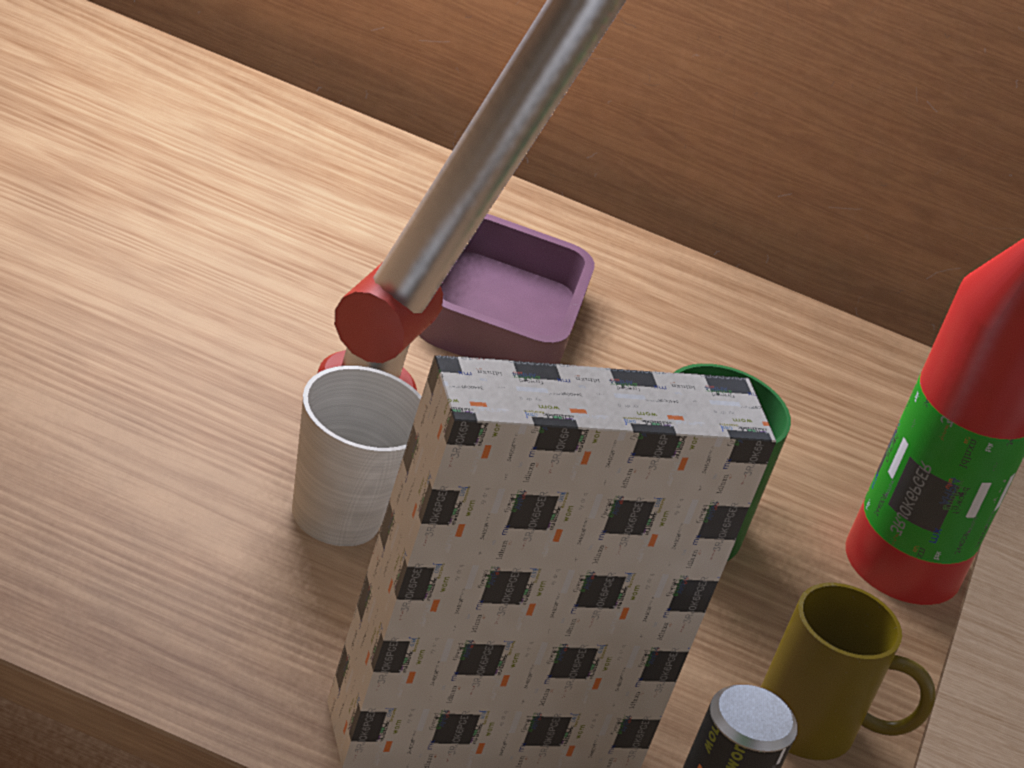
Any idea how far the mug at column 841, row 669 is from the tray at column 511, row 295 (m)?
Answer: Approximately 0.49m
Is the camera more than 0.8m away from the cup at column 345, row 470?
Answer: Yes
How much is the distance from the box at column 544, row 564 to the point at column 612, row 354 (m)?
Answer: Approximately 0.51m
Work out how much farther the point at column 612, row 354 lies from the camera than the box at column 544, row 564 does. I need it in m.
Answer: Approximately 0.49m
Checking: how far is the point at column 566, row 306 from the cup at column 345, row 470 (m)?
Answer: Approximately 0.38m
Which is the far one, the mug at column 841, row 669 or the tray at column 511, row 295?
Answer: The tray
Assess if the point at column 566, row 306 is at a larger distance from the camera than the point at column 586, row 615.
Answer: Yes
